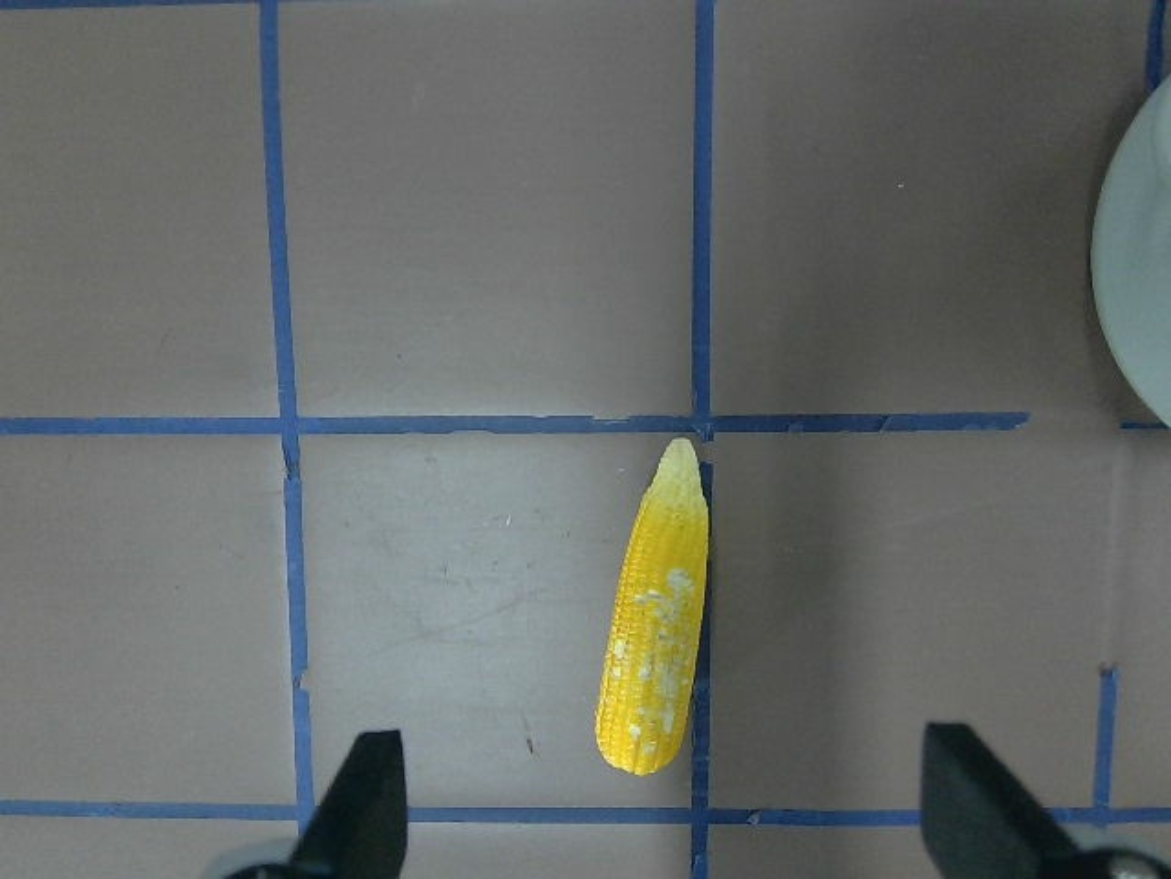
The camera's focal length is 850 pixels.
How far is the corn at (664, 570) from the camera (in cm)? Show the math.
Actual span: about 18.4 cm
Endpoints: (632, 771), (685, 440)
Span in the image = sqrt((685 - 632)^2 + (771 - 440)^2) = 335 px
Distance from the camera = focal length * actual span / span in the image = 850 * 18.4 / 335 = 46.7 cm
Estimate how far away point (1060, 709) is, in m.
0.503
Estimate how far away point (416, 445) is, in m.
0.494
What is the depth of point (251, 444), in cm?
49.6
